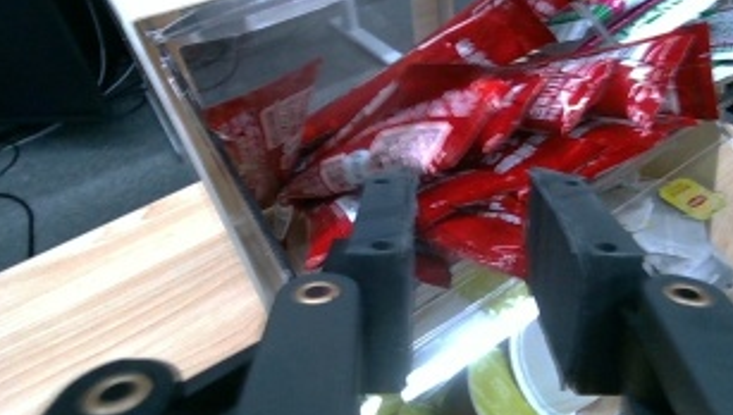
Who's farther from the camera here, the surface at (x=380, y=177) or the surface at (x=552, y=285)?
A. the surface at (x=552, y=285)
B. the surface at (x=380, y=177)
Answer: B
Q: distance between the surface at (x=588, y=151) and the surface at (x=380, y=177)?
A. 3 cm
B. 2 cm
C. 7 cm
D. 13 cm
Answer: C
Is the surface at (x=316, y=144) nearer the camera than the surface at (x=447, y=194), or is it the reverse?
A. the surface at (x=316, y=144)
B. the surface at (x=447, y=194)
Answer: B
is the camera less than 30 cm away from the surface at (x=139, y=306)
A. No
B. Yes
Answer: A
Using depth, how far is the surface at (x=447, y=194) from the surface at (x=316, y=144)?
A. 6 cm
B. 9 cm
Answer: A
